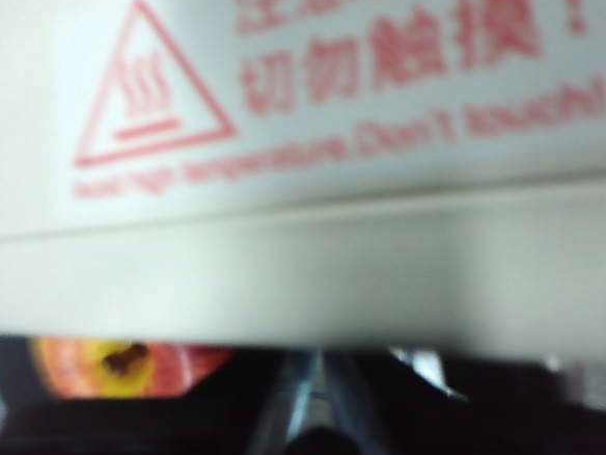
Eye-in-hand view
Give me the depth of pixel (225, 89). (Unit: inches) It's roughly 2.8 in from the lens.
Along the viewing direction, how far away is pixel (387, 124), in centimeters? 6.2 cm, roughly.
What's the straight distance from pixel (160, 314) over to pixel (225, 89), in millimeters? It's about 37 mm.
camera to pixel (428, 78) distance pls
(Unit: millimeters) It's 60 mm away.
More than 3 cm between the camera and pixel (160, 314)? yep
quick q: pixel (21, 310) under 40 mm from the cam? nope
